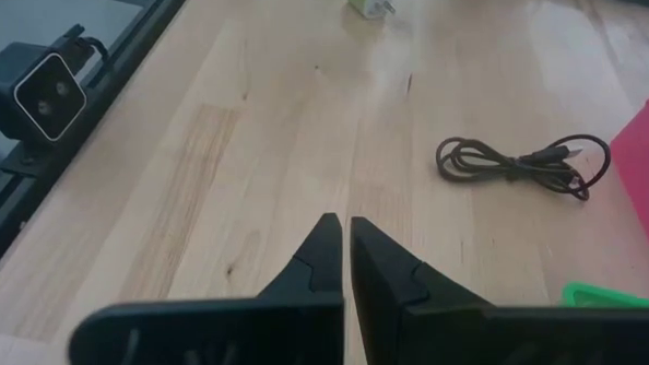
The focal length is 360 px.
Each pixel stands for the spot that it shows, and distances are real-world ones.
What's the length of the vector from the spot at column 633, row 99 to the spot at column 24, row 254?

distance from the spot at column 633, row 99 to the spot at column 24, row 254 is roughly 543 mm

i need the depth for the spot at column 208, row 128

The distance between the camera and the spot at column 208, row 128 comes out to 269 mm.

What depth would a depth sensor at the camera report for the spot at column 539, row 77?

The z-distance from the camera to the spot at column 539, row 77 is 372 mm.

The spot at column 311, row 19 — depth?

The spot at column 311, row 19 lies at roughly 366 mm from the camera.

